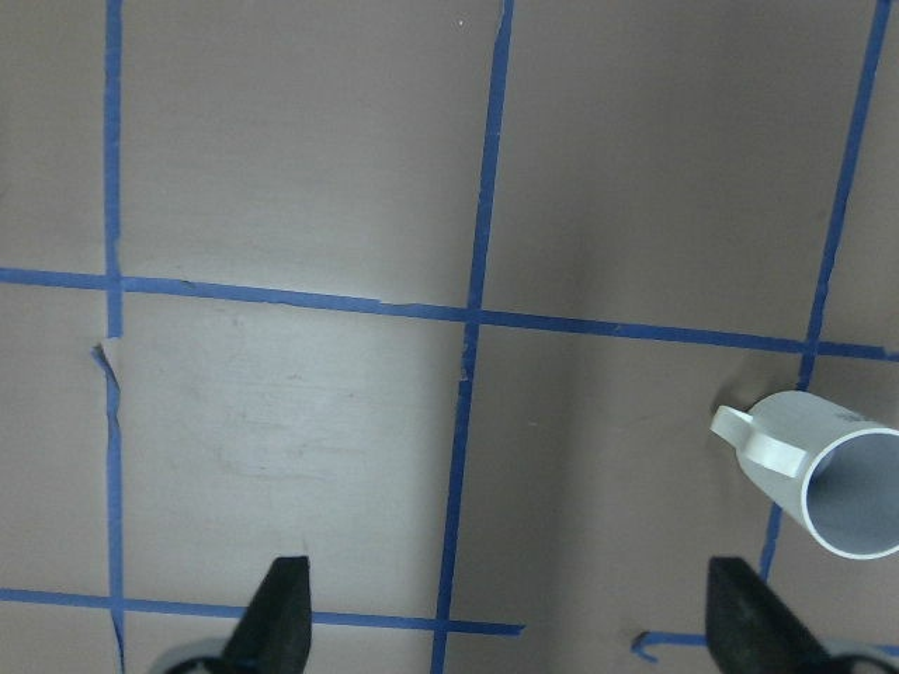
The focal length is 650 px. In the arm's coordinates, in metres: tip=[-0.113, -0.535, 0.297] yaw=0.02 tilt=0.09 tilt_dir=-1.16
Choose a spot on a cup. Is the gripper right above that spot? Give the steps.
Cup: at (819, 457)
Where the gripper would land: (456, 340)
Gap right in the picture ~ 0.212 m
Gap up in the picture ~ -0.056 m
Picture right, in the arm's axes = (cos(yaw), sin(yaw)) = (cos(0.02), sin(0.02)) = (1.000, 0.020)
Picture up, in the arm's axes = (-sin(yaw), cos(yaw)) = (-0.020, 1.000)
Move = gap right * picture right + gap up * picture up = 0.212 * (1.000, 0.020) + (-0.056) * (-0.020, 1.000) = (0.213, -0.052) m
Target = tip + move = (-0.113, -0.535) + (0.213, -0.052) = (0.100, -0.587) m
Length of the move = sqrt(0.213**2 + (-0.052)**2) = 0.219 m
Lined up (within 0.02 m)? 0.219 >= 0.02, so no
